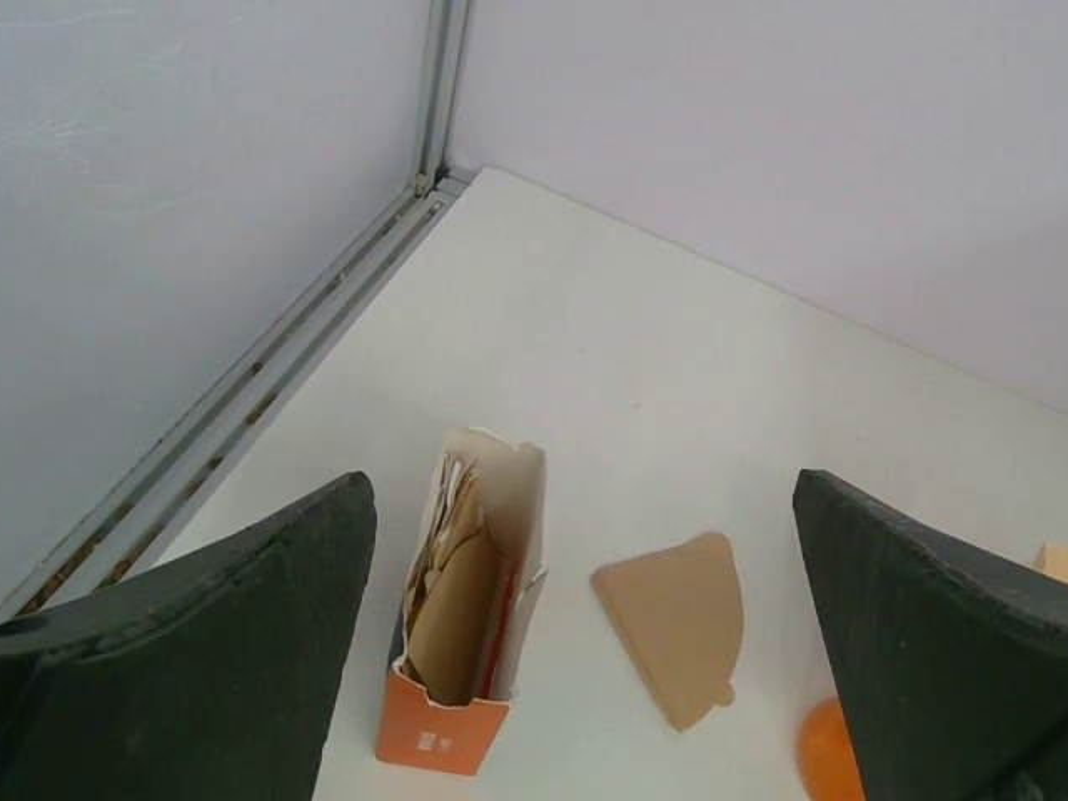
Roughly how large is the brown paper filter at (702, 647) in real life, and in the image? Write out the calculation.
Actual size ≈ 11.1 cm
Edge pixels: (655, 552), (730, 703)
Size in pixels = sqrt((730 - 655)^2 + (703 - 552)^2) = 169 px
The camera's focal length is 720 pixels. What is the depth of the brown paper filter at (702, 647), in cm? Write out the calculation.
Distance = focal length * actual size / size in pixels = 720 * 11.1 / 169 = 47.3 cm
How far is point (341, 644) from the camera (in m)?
0.130
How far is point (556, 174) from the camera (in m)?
0.766
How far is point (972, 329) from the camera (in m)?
0.758
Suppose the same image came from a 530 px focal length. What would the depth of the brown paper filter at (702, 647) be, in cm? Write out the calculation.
Distance = focal length * actual size / size in pixels = 530 * 11.1 / 169 = 34.8 cm
